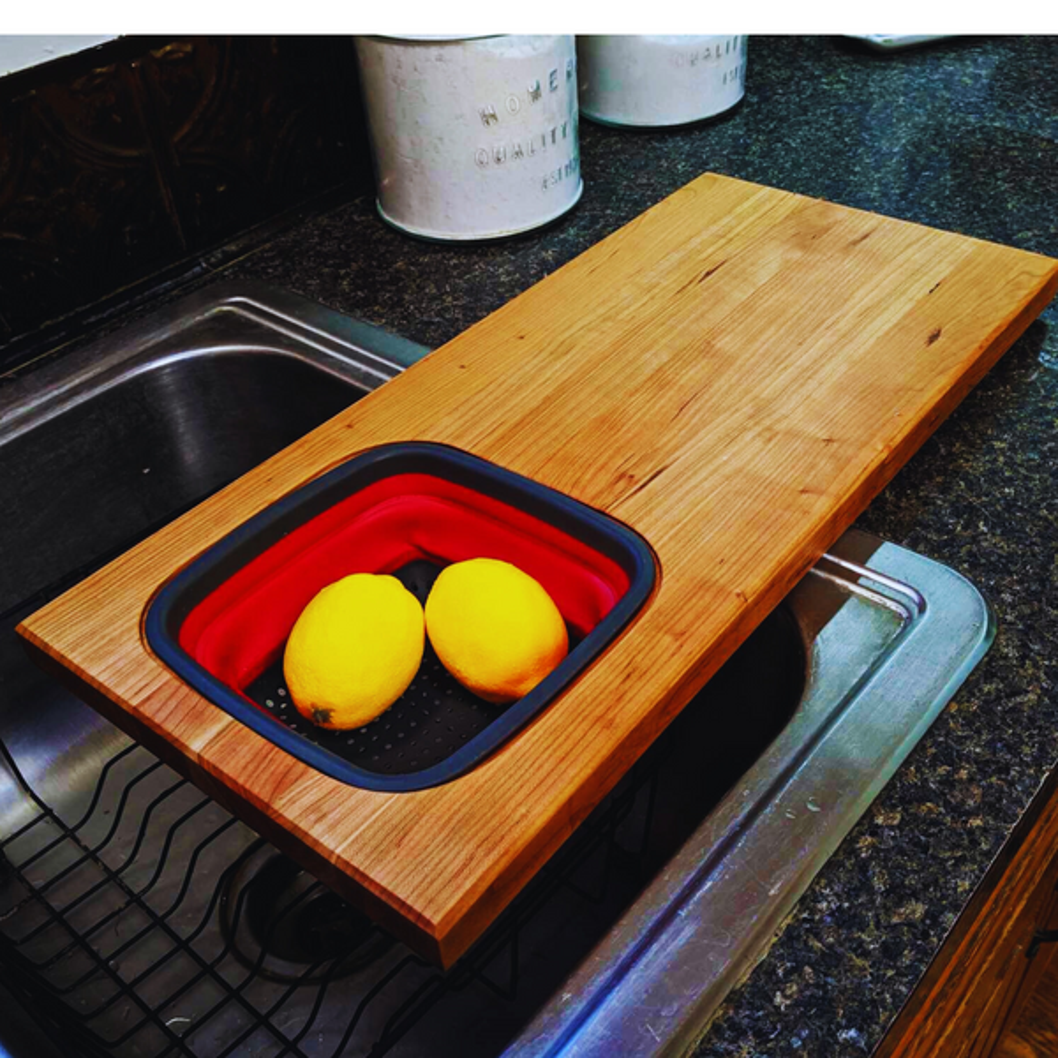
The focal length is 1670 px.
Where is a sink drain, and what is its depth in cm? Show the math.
Location: (293, 923)
Endpoints: (224, 884), (369, 963)
Span in pixels = √((369 − 224)² + (963 − 884)²) = 165 px
True span ≈ 10.1 cm
Depth = focal length × true span ÷ span in pixels = 1670 × 10.1 ÷ 165 = 102.2 cm
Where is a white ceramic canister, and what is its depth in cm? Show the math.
Location: (471, 131)
Endpoints: (364, 96), (579, 166)
Span in pixels = √((579 − 364)² + (166 − 96)²) = 226 px
True span ≈ 15.6 cm
Depth = focal length × true span ÷ span in pixels = 1670 × 15.6 ÷ 226 = 115.3 cm
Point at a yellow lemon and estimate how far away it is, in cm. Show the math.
Location: (353, 651)
Endpoints: (311, 720), (399, 581)
Span in pixels = √((399 − 311)² + (720 − 581)²) = 165 px
True span ≈ 8.6 cm
Depth = focal length × true span ÷ span in pixels = 1670 × 8.6 ÷ 165 = 87.0 cm
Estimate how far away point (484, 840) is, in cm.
76.6
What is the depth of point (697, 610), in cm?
85.2
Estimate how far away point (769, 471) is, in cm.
91.8
